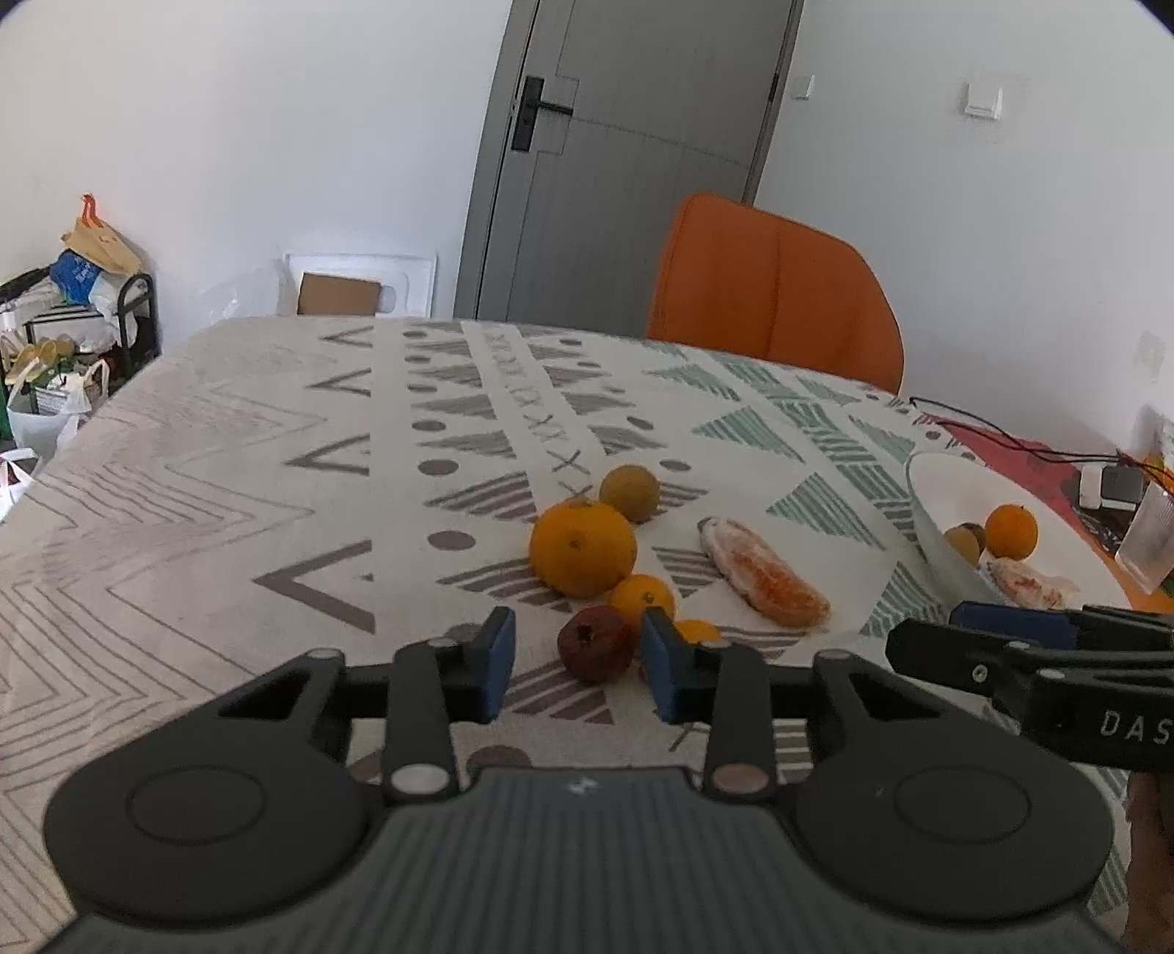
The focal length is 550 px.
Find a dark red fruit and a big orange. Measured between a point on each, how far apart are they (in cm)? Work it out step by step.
Dark red fruit: pixel (596, 643), depth ~ 16.5 cm
Big orange: pixel (580, 544), depth ~ 18.7 cm
Offset across the image ~ 2.9 cm
Depth offset = 18.7 - 16.5 = 2.2 cm
Total distance = sqrt(offset across the image**2 + depth offset**2) = sqrt(2.9**2 + 2.2**2) = 3.6 cm
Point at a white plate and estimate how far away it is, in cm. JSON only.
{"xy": [952, 492], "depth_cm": 31.3}
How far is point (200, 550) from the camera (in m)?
0.17
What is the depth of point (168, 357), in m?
0.30
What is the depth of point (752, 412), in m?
0.39
